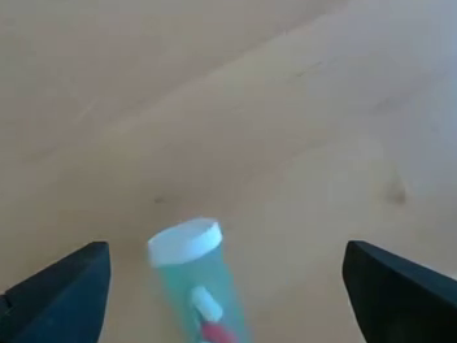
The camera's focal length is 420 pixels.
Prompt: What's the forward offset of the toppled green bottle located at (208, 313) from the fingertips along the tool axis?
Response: 43mm

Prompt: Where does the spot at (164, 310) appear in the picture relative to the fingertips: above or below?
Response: below

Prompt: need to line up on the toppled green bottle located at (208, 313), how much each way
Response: 1mm left, 47mm down

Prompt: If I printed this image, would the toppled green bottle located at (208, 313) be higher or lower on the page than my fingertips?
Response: lower

